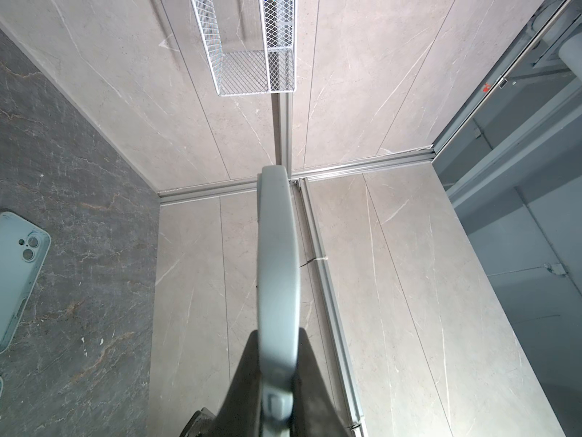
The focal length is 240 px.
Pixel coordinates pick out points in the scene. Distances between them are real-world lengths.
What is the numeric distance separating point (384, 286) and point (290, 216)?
0.729m

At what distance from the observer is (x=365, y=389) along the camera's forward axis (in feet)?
2.078

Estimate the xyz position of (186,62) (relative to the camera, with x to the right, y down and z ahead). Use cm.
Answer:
(-19.9, -27.7, 44.2)

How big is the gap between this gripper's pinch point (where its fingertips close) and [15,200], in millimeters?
435

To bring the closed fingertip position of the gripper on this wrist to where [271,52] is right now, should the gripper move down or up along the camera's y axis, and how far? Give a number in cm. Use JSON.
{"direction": "up", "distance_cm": 32.5}

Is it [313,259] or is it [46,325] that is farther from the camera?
[313,259]

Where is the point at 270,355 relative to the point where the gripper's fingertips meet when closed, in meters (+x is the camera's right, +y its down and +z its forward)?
(0.000, -0.013, -0.030)

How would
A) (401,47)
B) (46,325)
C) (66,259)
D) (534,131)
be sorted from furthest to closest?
1. (534,131)
2. (401,47)
3. (66,259)
4. (46,325)

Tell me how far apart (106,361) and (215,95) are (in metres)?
0.535

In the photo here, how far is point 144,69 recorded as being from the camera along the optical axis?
437mm

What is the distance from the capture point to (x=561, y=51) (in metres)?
1.412

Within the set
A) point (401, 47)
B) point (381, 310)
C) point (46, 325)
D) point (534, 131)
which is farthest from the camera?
point (534, 131)

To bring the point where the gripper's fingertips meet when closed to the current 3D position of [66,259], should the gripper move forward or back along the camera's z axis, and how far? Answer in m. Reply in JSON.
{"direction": "forward", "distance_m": 0.288}

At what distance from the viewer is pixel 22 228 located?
314mm

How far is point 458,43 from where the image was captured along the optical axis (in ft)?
1.723

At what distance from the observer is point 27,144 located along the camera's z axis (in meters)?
0.337

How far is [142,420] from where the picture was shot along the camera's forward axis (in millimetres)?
532

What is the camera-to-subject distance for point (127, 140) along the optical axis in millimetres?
570

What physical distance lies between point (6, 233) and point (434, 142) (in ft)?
3.457

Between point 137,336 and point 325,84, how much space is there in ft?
2.258

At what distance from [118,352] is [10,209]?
31.7 cm

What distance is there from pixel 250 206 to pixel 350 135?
0.380 meters

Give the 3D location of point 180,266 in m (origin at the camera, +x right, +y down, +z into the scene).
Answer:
(-0.339, 0.136, 0.739)

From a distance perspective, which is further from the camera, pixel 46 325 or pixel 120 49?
pixel 120 49

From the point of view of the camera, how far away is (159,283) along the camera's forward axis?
71.9 cm

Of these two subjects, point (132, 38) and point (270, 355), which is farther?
point (132, 38)

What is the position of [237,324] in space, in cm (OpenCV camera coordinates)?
(-15.0, 27.3, 68.5)
